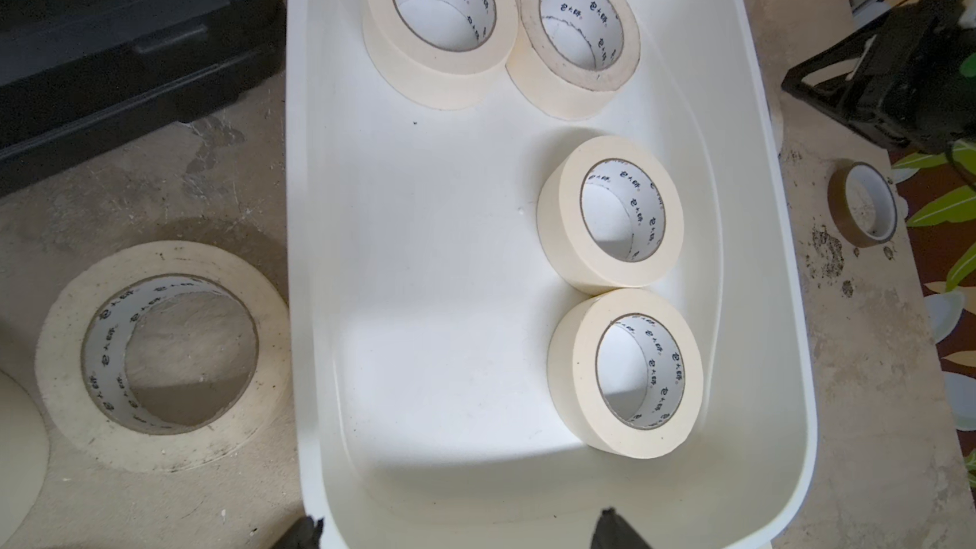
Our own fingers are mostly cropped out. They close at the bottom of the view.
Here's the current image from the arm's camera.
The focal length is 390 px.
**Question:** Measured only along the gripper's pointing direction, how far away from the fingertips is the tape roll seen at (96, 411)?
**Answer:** 3.5 inches

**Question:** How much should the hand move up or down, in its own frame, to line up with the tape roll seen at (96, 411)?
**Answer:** down 1.4 inches

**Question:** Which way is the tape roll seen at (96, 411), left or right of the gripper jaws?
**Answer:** left

